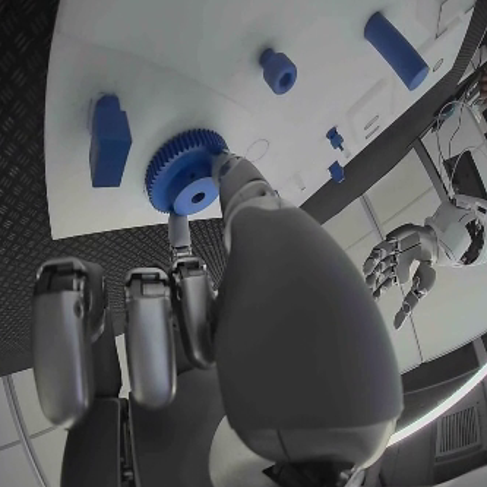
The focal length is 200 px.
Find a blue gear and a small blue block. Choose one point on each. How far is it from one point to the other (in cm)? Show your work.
Blue gear: pixel (177, 179), depth ~ 11.5 cm
Small blue block: pixel (110, 148), depth ~ 6.0 cm
Gap in the image plane ~ 1.3 cm
Depth gap = 11.5 - 6.0 = 5.5 cm
Distance = sqrt(gap in the image plane**2 + depth gap**2) = sqrt(1.3**2 + 5.5**2) = 5.7 cm
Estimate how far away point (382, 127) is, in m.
0.245
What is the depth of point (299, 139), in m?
0.175
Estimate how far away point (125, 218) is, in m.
0.146
